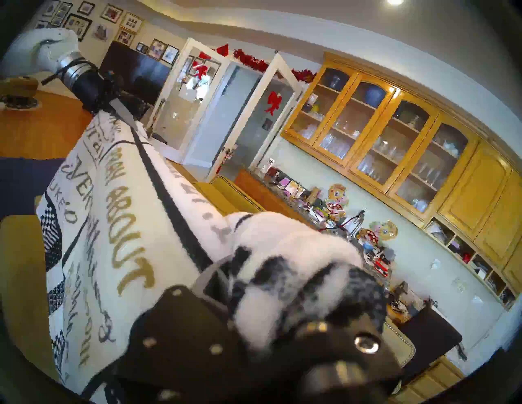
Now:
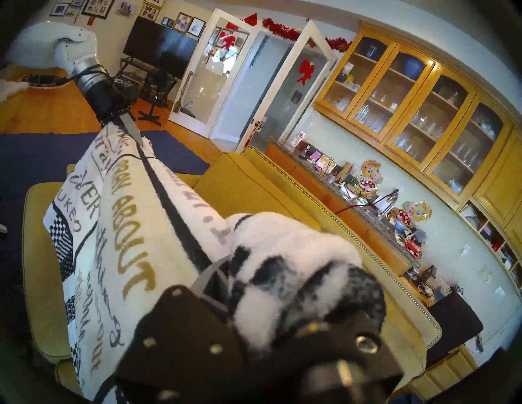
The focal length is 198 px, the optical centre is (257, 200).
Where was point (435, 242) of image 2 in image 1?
[404, 259]
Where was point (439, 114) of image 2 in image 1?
[400, 138]
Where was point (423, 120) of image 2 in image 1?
[384, 144]
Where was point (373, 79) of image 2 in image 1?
[336, 108]
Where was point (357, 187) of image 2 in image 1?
[326, 210]
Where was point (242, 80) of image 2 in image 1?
[215, 108]
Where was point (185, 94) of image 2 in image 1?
[158, 121]
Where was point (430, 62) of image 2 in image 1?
[391, 89]
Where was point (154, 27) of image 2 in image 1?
[129, 52]
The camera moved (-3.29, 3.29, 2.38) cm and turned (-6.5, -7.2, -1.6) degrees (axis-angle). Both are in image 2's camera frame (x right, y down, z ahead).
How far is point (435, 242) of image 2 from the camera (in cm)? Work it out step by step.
Same point in image 1: (404, 259)
Lens distortion: too large to triangulate
Depth ≈ 166.5 cm
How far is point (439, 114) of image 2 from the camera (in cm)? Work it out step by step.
Same point in image 1: (400, 138)
Lens distortion: too large to triangulate
Depth ≈ 141.2 cm
